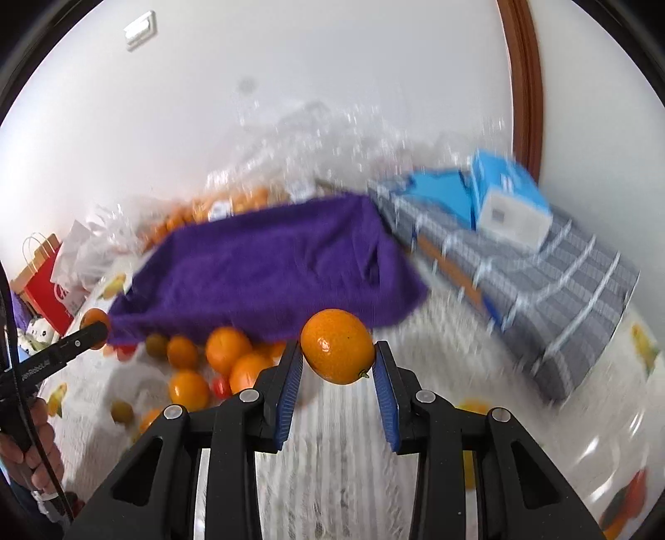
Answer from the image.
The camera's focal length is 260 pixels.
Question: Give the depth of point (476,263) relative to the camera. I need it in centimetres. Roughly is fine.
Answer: 19 centimetres

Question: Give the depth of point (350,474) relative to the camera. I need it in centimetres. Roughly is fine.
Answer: 12 centimetres

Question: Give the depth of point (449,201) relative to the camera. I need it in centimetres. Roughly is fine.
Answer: 29 centimetres

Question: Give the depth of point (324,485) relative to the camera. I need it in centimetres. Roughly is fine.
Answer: 12 centimetres

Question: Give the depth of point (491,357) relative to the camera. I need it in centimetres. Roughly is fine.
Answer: 17 centimetres

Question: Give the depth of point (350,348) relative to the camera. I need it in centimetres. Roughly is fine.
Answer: 11 centimetres

